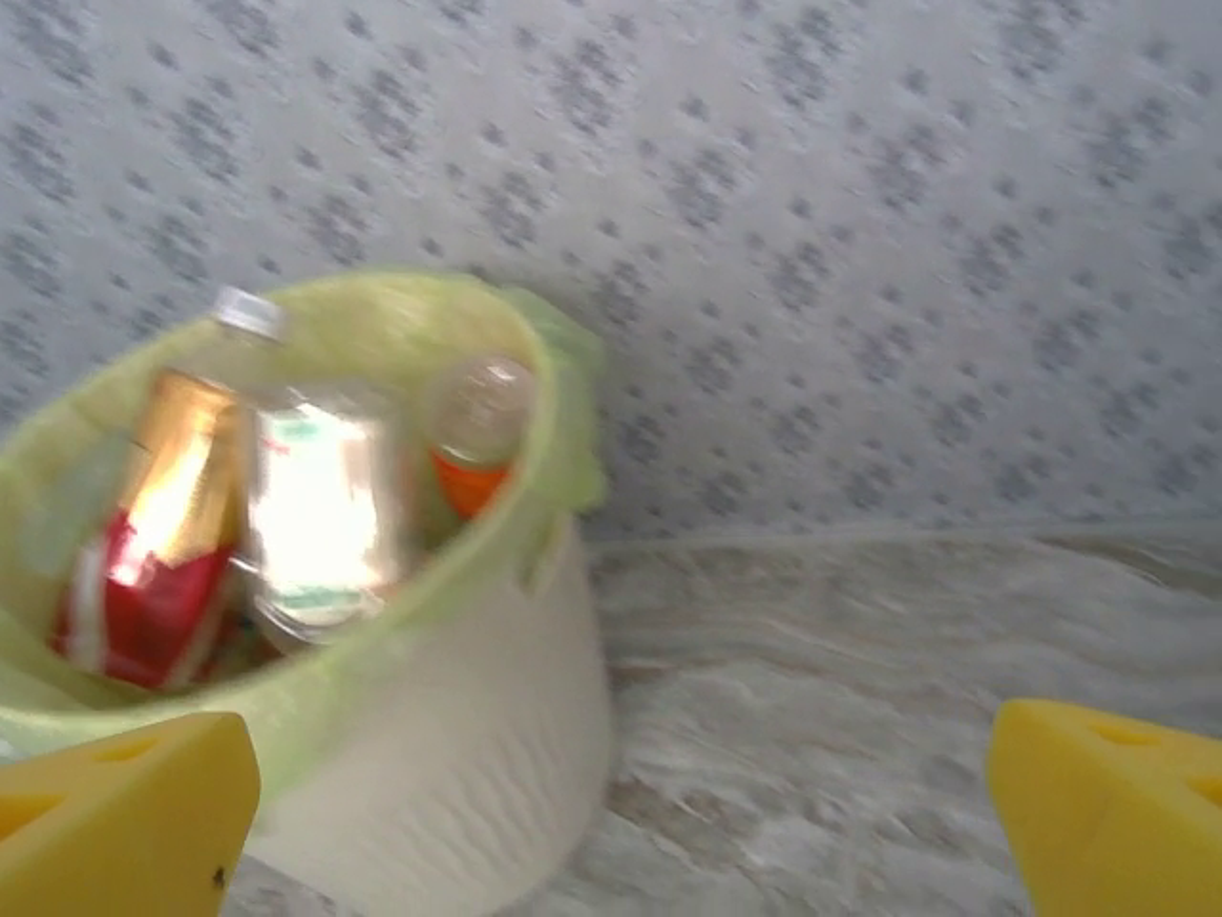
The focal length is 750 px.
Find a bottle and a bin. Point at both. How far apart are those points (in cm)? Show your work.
Bottle: at (482, 402), depth ≈ 32.7 cm
Bin: at (434, 746), depth ≈ 28.8 cm
Gap in the image plane ≈ 13.6 cm
Depth gap = 32.7 - 28.8 = 3.9 cm
Straight-line distance = √(gap in the image plane² + depth gap²) = √(13.6² + 3.9²) = 14.1 cm
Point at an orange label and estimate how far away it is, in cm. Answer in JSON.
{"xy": [468, 488], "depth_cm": 32.8}
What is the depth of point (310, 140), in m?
0.437
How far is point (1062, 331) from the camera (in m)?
0.486
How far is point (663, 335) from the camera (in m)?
0.512
